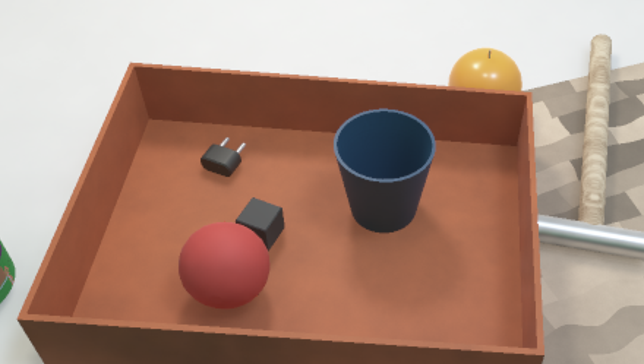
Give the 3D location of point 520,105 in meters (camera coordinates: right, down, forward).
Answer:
(0.199, -0.077, 0.806)

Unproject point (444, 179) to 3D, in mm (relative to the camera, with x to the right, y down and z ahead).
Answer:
(124, -3, 822)

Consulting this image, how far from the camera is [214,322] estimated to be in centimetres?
72.3

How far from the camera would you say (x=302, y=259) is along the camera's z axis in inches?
30.05

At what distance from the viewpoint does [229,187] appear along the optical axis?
827 millimetres

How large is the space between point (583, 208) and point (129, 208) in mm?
437

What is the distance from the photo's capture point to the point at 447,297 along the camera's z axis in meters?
0.726

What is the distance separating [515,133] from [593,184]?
0.102 m

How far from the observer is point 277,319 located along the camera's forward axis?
72.1 centimetres

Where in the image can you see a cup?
(384, 158)

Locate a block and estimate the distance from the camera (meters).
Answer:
(262, 221), 0.756 meters

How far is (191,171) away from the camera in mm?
844

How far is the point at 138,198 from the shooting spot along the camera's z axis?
823 millimetres

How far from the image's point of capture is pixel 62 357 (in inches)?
27.10

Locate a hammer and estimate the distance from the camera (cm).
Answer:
(594, 176), 78.6 cm
